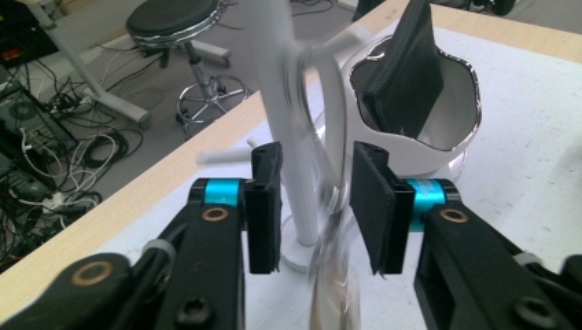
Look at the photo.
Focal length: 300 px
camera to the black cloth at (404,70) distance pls Approx. 9.2 inches.
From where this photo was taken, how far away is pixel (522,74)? Approx. 15.4 inches.
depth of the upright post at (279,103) Approx. 5.8 inches.
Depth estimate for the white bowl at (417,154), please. Approx. 9.5 inches.
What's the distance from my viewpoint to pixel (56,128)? Approx. 51.7 inches.
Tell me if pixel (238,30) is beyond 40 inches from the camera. Yes.
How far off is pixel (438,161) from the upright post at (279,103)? Approx. 6.6 inches.
